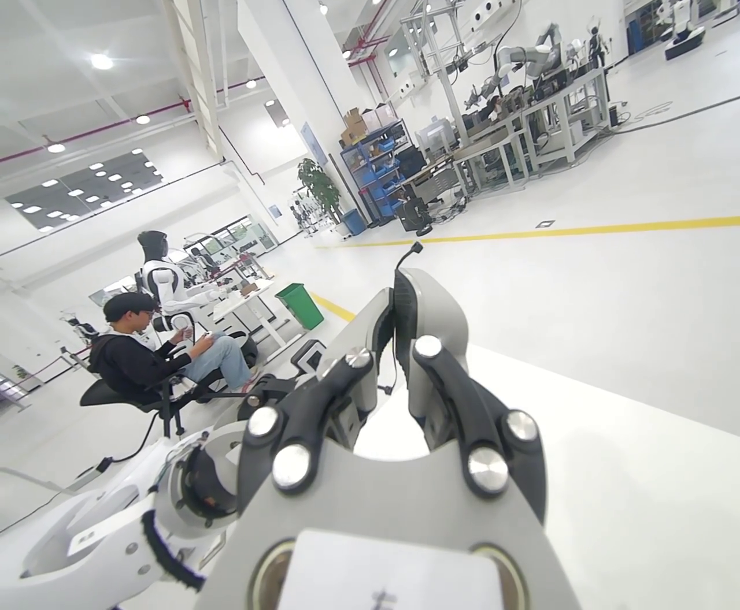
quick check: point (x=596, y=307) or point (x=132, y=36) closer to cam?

point (x=596, y=307)

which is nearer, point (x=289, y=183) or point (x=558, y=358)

point (x=558, y=358)

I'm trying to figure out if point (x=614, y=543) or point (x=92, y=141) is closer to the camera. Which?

point (x=614, y=543)

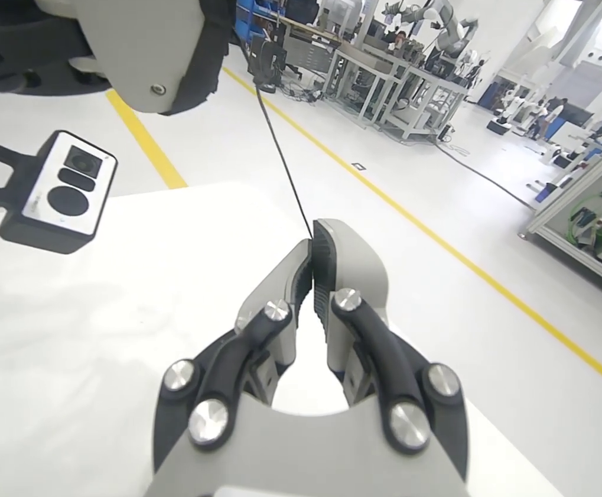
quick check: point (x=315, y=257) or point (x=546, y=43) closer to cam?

point (x=315, y=257)

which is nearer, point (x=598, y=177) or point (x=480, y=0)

point (x=598, y=177)

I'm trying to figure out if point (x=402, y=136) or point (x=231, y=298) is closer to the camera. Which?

point (x=231, y=298)

